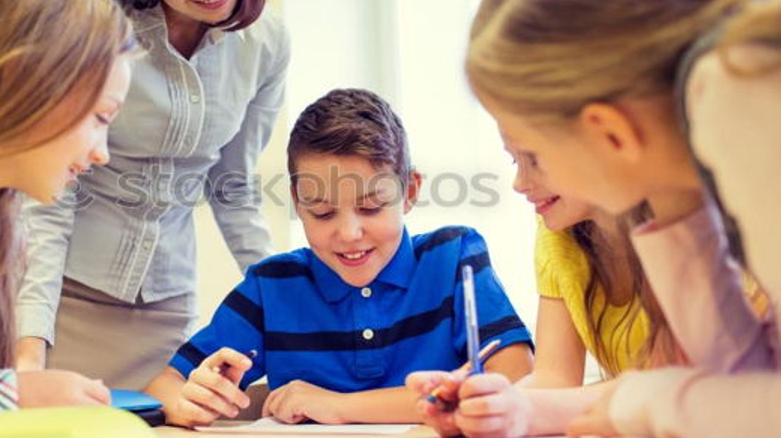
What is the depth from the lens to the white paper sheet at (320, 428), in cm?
96.4
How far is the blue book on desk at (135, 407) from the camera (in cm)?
110.4
